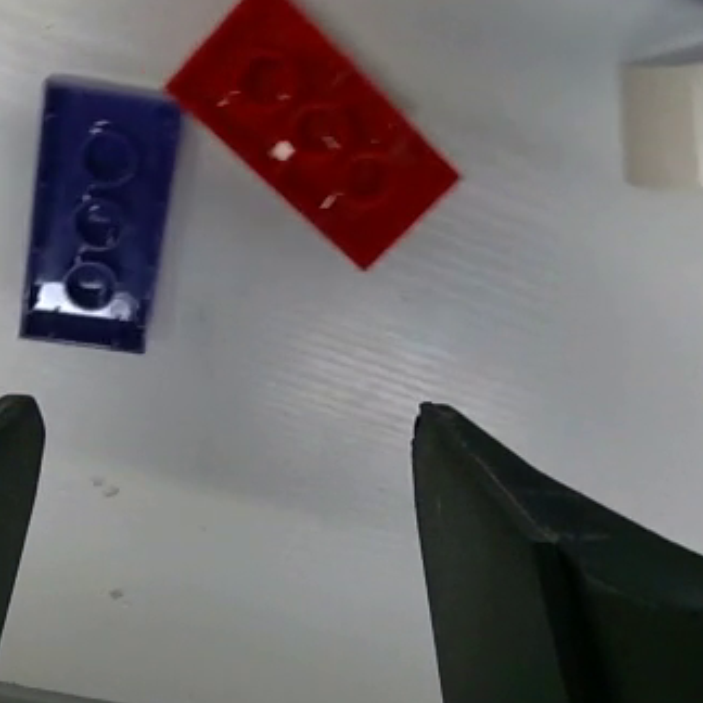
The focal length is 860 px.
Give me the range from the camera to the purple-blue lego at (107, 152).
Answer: 19.5 cm
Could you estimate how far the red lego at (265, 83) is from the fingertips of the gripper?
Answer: 7.6 cm
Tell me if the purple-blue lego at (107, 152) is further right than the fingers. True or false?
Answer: false
